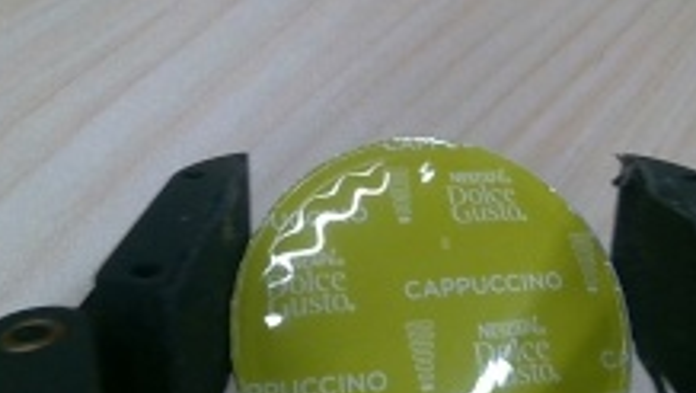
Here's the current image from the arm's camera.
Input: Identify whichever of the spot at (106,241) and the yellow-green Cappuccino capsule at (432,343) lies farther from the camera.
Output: spot at (106,241)
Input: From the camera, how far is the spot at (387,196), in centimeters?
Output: 8
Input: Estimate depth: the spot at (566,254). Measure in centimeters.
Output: 8
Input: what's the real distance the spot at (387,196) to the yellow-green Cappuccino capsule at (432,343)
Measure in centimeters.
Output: 2
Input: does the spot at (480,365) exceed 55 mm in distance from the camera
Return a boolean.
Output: True
